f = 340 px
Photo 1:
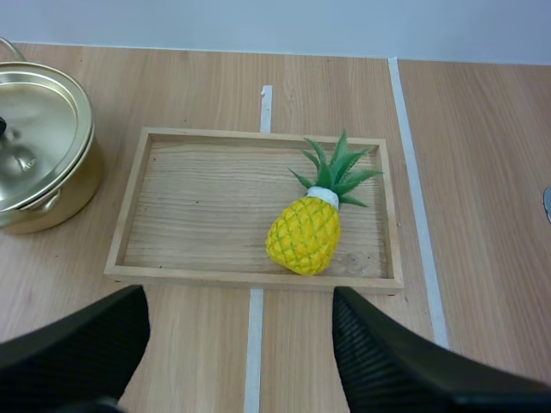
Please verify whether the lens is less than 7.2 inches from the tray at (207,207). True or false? False.
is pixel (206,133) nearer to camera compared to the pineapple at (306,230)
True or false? False.
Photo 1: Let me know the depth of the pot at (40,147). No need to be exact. 11 inches.
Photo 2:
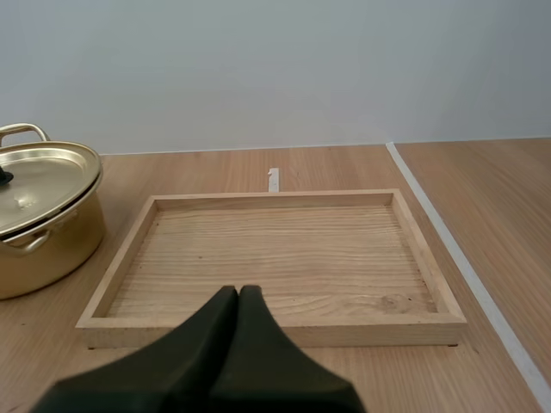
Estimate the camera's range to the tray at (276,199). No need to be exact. 14 inches.
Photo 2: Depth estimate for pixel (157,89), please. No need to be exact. 17 inches.
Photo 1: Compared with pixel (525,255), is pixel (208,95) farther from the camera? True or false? True.
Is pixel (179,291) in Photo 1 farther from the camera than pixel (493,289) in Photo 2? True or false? True.
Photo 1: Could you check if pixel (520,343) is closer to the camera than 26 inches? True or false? True.
